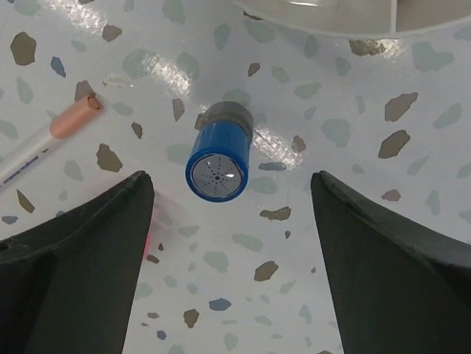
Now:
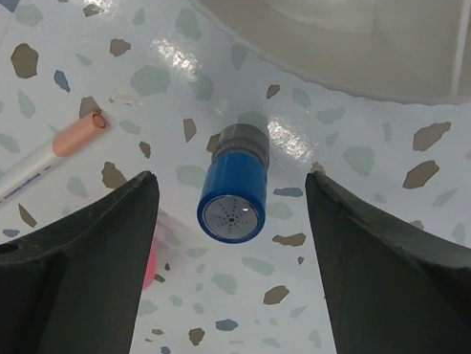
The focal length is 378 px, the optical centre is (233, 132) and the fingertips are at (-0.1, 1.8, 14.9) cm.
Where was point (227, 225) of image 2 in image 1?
[214, 183]
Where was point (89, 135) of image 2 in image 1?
[84, 116]
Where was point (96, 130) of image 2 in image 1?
[91, 111]
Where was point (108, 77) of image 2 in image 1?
[101, 61]
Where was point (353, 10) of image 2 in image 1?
out of view
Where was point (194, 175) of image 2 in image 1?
[183, 153]
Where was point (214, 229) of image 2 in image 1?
[202, 188]
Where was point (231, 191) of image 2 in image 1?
[217, 149]
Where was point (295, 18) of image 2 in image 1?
out of view
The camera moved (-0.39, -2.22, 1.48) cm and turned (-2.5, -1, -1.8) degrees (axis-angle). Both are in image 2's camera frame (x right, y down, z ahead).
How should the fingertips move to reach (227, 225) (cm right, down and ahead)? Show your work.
In image 1: (214, 183)
Lens distortion: small
Corrected for the turn = (214, 183) rotated by (2.5, 1, 1.8) degrees = (219, 166)
Parallax in y = 166 - 225 = -59 px
Pixels from centre = 166 - 132 = 34 px
Depth = (focal length × move down - pixels from centre × move ahead) / parallax = (378 × (-2.22) - 34 × 1.48) / (-59) = (-839.16 - 50.32) / (-59) = -889.48 / (-59) = 15.1 cm
Right of the camera = (x - centre x) × depth / focal length = (227 - 233) × 15.1 / 378 = -0.2 cm
Down from the camera = (y - centre y) × depth / focal length = (225 - 132) × 15.1 / 378 = 3.7 cm
Offset = (right, down, depth) - fingertips = (-0.2, 3.7, 15.1) - (-0.1, 1.8, 14.9) = (-0.1, 1.9, 0.2) cm
Between the fingers? maybe
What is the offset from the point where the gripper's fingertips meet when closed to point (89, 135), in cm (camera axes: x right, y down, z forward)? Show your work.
In image 1: (84, 116)
Lens distortion: small
Corrected for the turn = (84, 116) rotated by (2.5, 1, 1.8) degrees = (92, 95)
Parallax in y = 95 - 135 = -40 px
Pixels from centre = 95 - 132 = -37 px
Depth = (focal length × move down - pixels from centre × move ahead) / parallax = (378 × (-2.22) - (-37) × 1.48) / (-40) = (-839.16 - (-54.76)) / (-40) = -784.4 / (-40) = 19.6 cm
Right of the camera = (x - centre x) × depth / focal length = (89 - 233) × 19.6 / 378 = -7.5 cm
Down from the camera = (y - centre y) × depth / focal length = (135 - 132) × 19.6 / 378 = 0.2 cm
Offset = (right, down, depth) - fingertips = (-7.5, 0.2, 19.6) - (-0.1, 1.8, 14.9) = (-7.4, -1.6, 4.7) cm
Between the fingers? no
